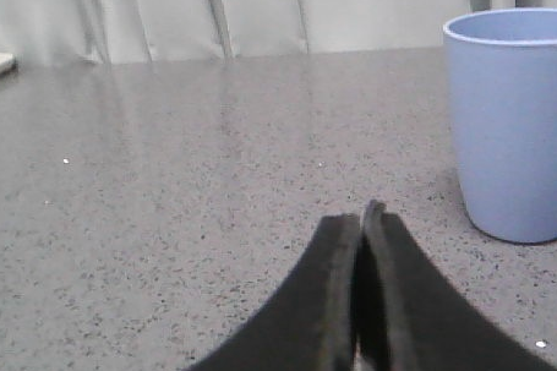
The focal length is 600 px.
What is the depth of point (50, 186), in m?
0.397
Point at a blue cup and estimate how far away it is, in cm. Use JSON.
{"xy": [530, 67], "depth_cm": 25.1}
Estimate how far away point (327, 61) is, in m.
0.653
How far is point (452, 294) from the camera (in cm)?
8.6
